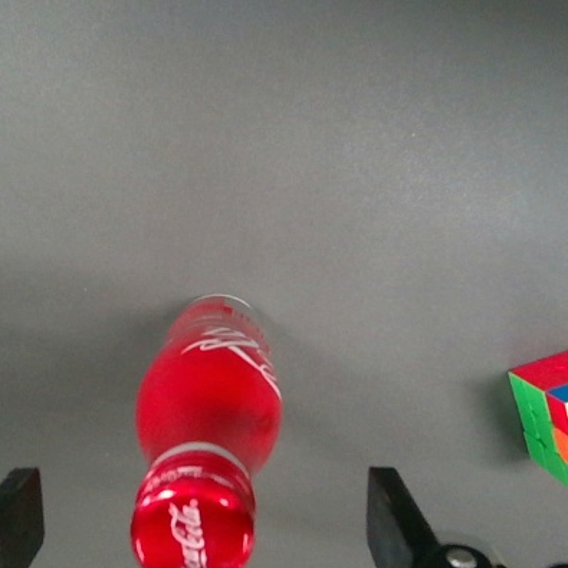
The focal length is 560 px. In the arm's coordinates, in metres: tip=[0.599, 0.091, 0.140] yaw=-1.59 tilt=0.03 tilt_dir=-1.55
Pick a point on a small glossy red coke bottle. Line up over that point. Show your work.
Small glossy red coke bottle: at (203, 424)
Spot straight below the gripper: (199, 478)
Offset right in the picture ≈ 0.001 m
Offset up in the picture ≈ 0.016 m
Picture right, in the arm's axes = (cos(yaw), sin(yaw)) = (cos(-1.59), sin(-1.59)) = (-0.019, -1.000)
Picture up, in the arm's axes = (-sin(yaw), cos(yaw)) = (1.000, -0.019)
Move = offset right × picture right + offset up × picture up = 0.001 × (-0.019, -1.000) + 0.016 × (1.000, -0.019) = (0.016, -0.001) m
Goal = tip + move = (0.599, 0.091) + (0.016, -0.001) = (0.615, 0.090) m
Length of the move = √(0.016² + (-0.001)²) = 0.016 m
Lined up before moving (within 0.02 m)? 0.016 < 0.02, so yes
